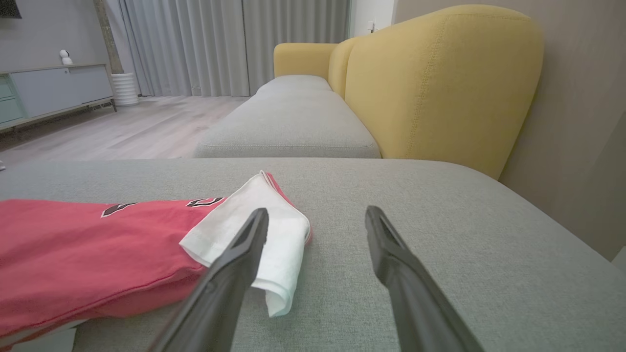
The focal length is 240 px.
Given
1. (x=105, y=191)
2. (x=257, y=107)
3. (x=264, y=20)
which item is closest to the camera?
(x=105, y=191)

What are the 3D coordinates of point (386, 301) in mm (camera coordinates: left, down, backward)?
(-64, 93, -209)

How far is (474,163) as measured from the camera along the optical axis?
64.3 centimetres

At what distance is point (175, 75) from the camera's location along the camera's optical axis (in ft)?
11.533

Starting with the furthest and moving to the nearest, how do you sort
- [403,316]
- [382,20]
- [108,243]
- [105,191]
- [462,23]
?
[382,20] > [462,23] > [105,191] > [108,243] > [403,316]

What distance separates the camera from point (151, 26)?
320.6 cm

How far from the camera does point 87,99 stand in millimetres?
2275

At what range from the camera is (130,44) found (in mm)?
3291

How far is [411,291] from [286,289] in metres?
0.124

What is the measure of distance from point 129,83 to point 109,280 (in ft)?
12.241

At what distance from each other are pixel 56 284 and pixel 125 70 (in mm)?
4397

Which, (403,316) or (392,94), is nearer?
(403,316)

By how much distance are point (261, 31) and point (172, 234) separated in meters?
3.874

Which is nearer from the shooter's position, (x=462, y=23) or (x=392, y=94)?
(x=462, y=23)

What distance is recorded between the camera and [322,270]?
232mm

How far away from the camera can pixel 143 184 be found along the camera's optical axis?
362mm

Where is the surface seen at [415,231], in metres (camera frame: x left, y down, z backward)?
(-0.122, 0.043, -0.285)

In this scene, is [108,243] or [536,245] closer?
[108,243]

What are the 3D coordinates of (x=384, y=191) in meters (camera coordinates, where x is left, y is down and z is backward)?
(-0.106, -0.005, -0.363)

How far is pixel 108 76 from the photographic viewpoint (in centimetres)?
252.2

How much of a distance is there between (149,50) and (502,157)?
14.429 feet

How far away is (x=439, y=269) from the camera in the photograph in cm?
23.9

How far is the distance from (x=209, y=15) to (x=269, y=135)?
11.677 feet
